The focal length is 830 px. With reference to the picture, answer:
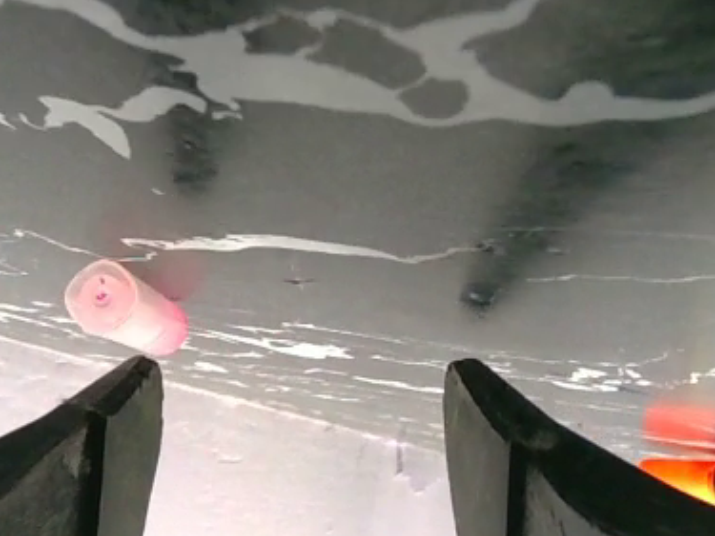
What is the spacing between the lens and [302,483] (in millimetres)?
690

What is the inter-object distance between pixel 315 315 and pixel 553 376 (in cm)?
5.4

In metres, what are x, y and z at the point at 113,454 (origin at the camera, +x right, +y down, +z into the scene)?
(-0.034, 0.026, 0.116)

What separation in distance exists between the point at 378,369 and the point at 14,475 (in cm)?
14.2

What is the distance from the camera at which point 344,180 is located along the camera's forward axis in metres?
0.080

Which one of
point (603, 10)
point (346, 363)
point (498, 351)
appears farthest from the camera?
point (346, 363)

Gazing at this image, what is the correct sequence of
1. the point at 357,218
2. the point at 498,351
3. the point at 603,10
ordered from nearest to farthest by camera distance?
the point at 603,10 < the point at 357,218 < the point at 498,351

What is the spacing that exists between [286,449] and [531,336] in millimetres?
555

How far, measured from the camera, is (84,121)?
7.8cm

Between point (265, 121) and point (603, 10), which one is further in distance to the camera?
point (265, 121)

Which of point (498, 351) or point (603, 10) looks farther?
point (498, 351)

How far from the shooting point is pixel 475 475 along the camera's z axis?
0.114 meters

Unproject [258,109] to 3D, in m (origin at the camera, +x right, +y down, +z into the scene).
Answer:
(-0.008, -0.013, 0.067)

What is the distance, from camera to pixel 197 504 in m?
0.597

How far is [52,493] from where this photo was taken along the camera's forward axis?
92mm

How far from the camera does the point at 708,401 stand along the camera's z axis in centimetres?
16.6

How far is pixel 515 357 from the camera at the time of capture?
0.160m

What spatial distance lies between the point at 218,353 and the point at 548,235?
0.691 feet

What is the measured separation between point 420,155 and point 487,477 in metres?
0.052

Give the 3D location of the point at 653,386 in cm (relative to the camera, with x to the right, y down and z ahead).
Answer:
(5.8, 2.3, 16.2)

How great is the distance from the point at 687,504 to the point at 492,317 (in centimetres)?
5.2

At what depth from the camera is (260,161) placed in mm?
79
